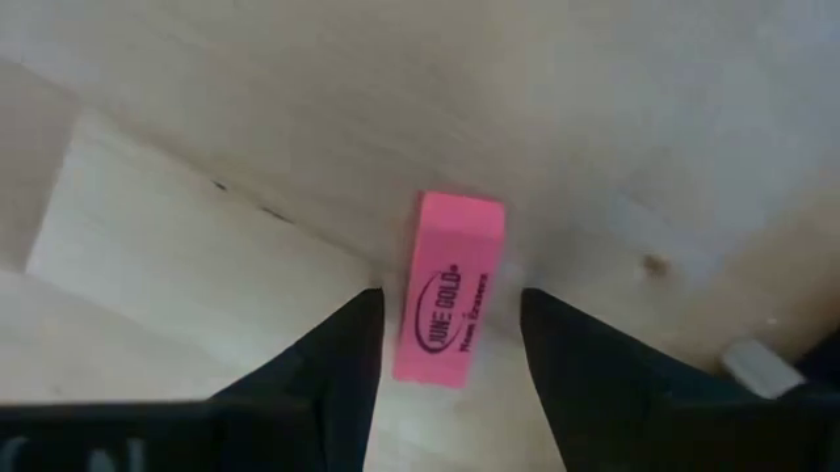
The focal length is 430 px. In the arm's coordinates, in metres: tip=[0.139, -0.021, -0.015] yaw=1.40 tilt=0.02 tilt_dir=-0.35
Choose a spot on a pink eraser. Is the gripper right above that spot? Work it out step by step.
Pink eraser: at (450, 291)
Where the gripper would land: (459, 306)
Offset right in the image ≈ -0.003 m
Offset up in the image ≈ 0.008 m
Image right, in the arm's axes = (cos(yaw), sin(yaw)) = (cos(1.40), sin(1.40)) = (0.170, 0.985)
Image up, in the arm's axes = (-sin(yaw), cos(yaw)) = (-0.985, 0.170)
Move = offset right × image right + offset up × image up = -0.003 × (0.170, 0.985) + 0.008 × (-0.985, 0.170) = (-0.008, -0.002) m
Goal = tip + move = (0.139, -0.021) + (-0.008, -0.002) = (0.131, -0.023) m
Length of the move = √((-0.008)² + (-0.002)²) = 0.008 m
Lined up (within 0.02 m)? 0.008 < 0.02, so yes
